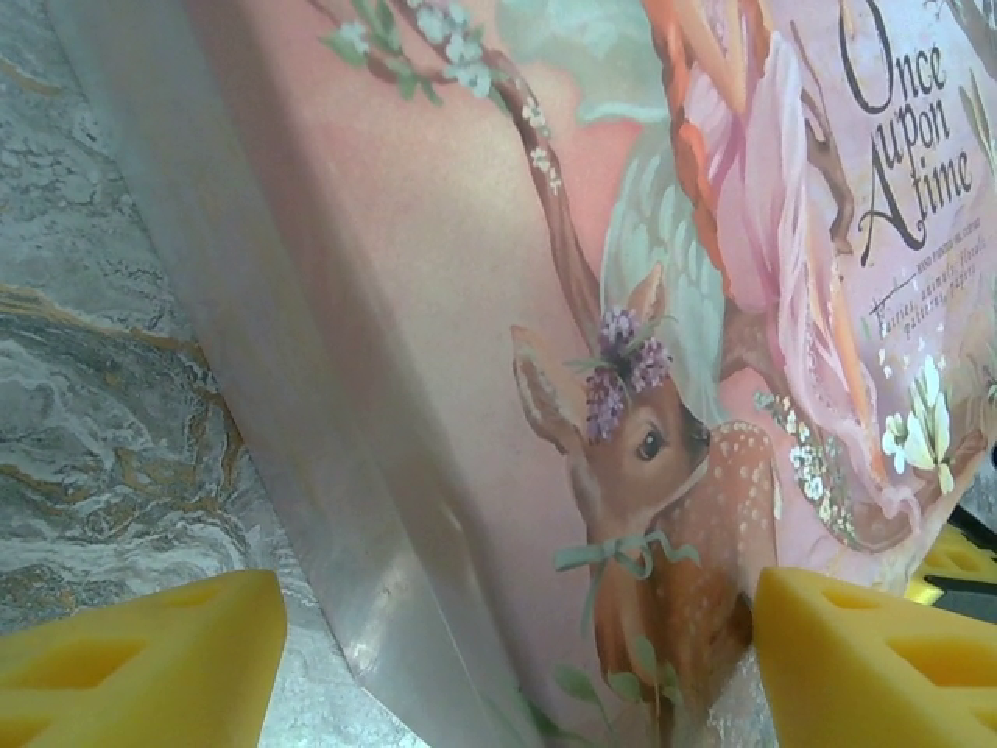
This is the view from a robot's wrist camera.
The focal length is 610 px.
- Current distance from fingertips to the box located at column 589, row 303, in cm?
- The box located at column 589, row 303 is 4.8 centimetres away.
